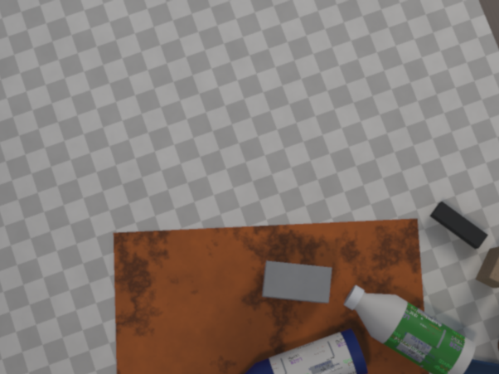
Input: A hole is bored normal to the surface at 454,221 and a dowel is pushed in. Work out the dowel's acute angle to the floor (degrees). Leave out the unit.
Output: 90
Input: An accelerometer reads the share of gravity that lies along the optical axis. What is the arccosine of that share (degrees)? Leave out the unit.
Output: 8
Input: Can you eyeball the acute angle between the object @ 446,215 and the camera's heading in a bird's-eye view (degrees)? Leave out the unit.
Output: 50
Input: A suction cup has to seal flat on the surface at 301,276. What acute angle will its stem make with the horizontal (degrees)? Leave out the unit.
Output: 90
